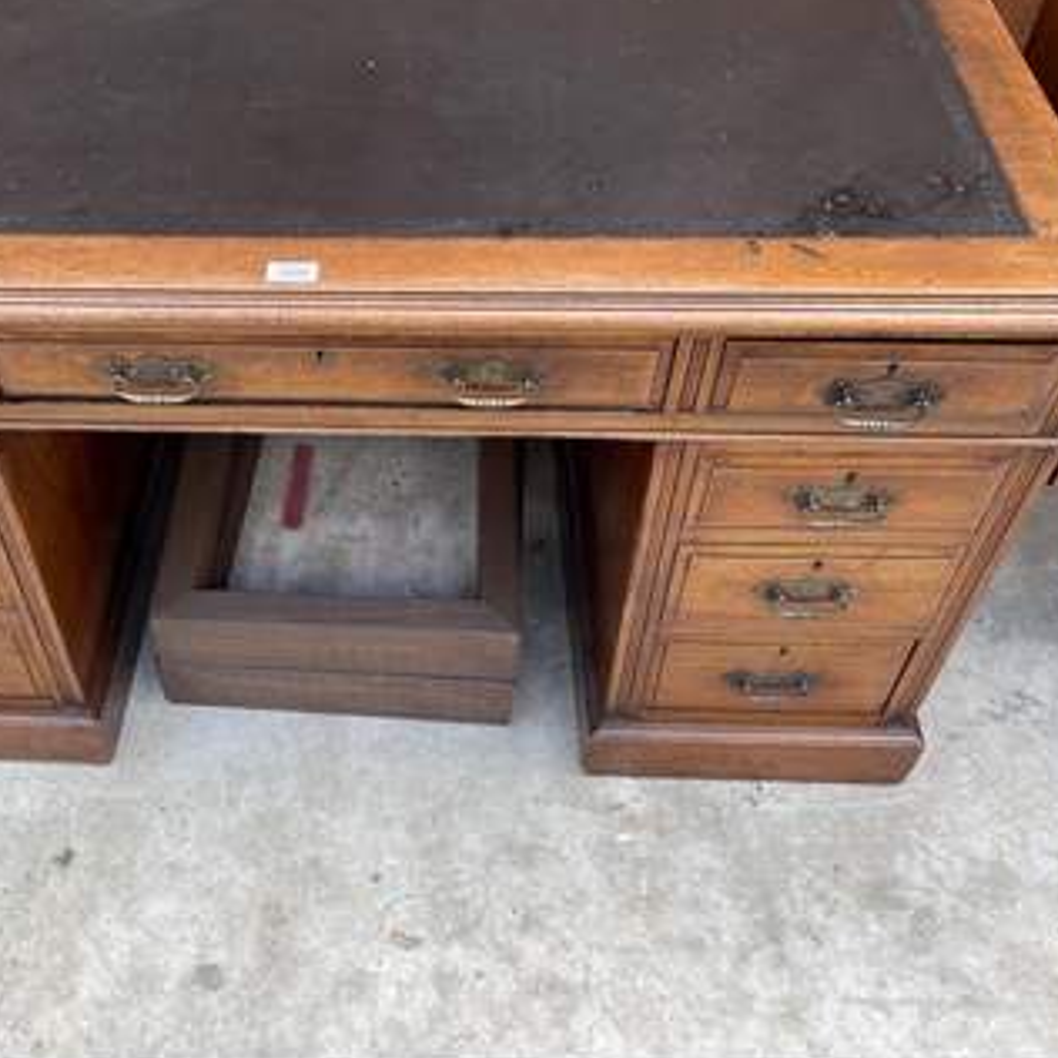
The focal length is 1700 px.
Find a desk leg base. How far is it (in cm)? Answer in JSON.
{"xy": [751, 751], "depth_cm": 171.7}
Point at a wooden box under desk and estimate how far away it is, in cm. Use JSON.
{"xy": [333, 627], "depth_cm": 170.5}
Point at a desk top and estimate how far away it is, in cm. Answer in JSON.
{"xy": [359, 128], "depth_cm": 144.6}
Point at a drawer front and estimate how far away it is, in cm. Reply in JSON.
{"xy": [329, 376], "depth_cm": 139.3}
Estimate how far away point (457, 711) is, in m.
1.797
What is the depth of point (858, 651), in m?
1.609
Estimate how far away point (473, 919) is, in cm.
167.0
